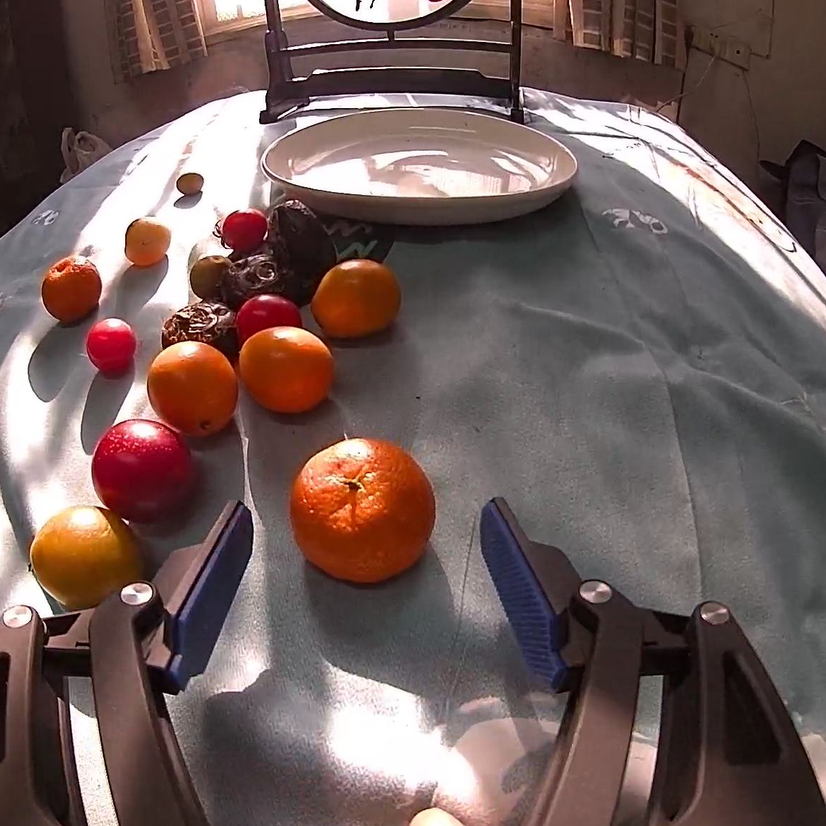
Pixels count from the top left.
true width of the small orange near (363, 504)	0.043 meters
the small orange near (363, 504) camera range	0.119 meters
direct distance the red apple near (141, 462)–the small orange near (363, 504)	0.078 meters
camera-nearest of the white oval plate and the red apple near (141, 462)	the red apple
